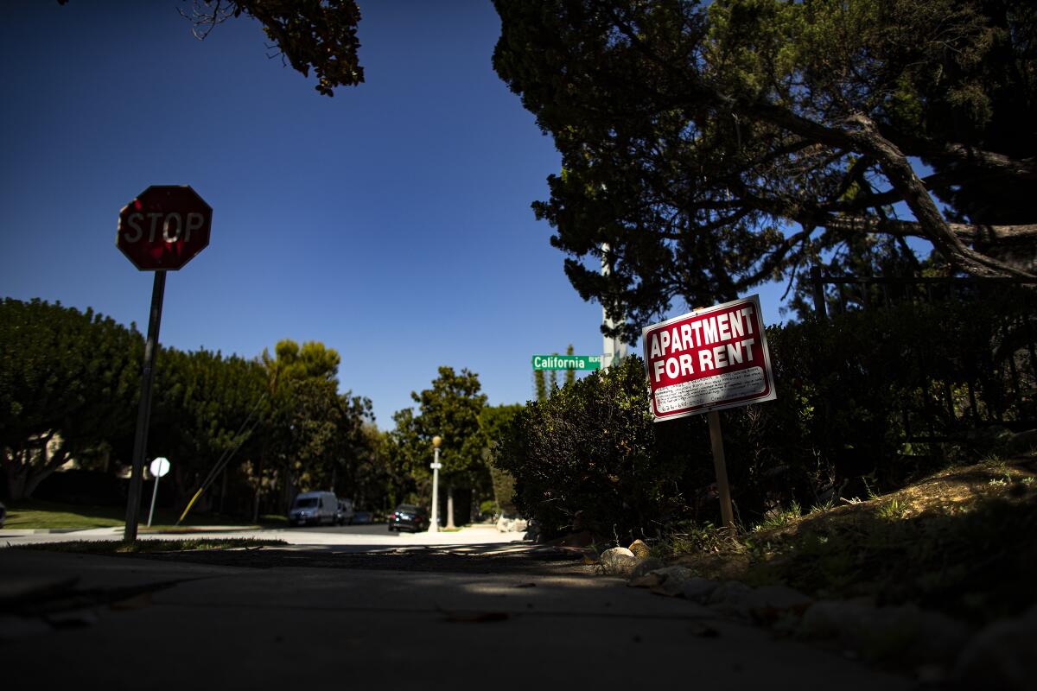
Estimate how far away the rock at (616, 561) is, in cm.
515.2
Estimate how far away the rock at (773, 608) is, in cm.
293.2
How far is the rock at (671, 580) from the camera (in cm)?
402.7
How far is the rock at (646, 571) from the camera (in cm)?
459.4
